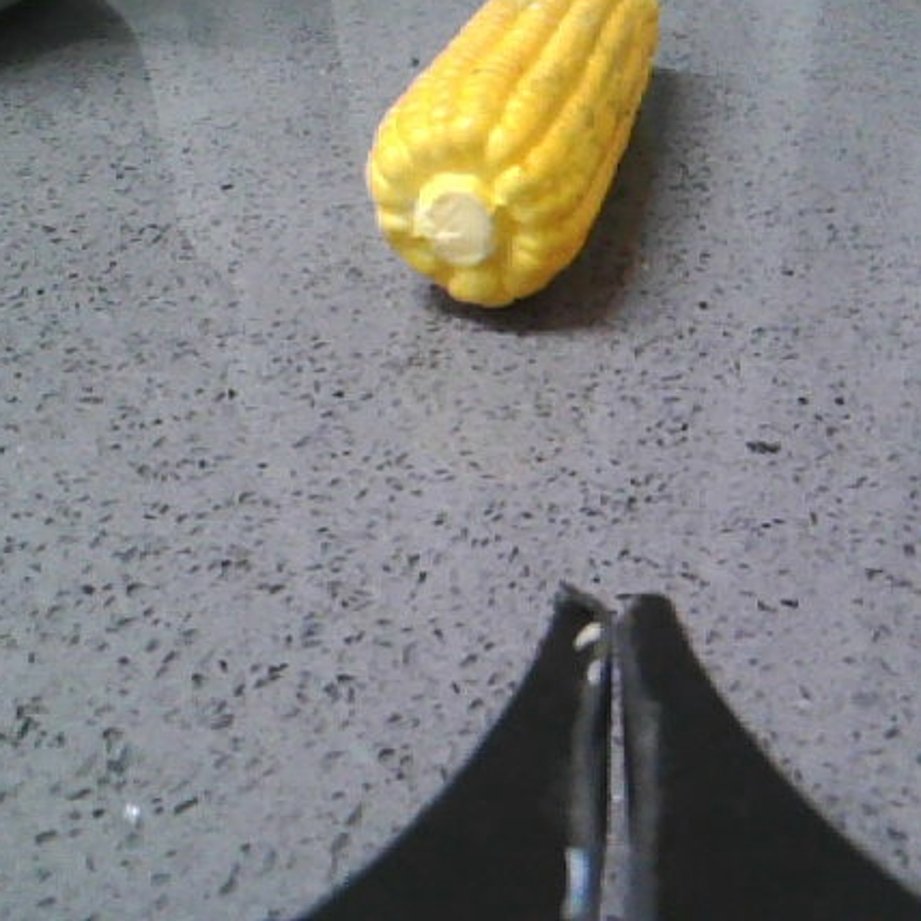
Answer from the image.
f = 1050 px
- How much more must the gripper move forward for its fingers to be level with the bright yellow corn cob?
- 112 millimeters
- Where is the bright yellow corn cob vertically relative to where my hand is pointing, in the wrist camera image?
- up: 39 millimeters
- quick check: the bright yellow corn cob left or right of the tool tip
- left
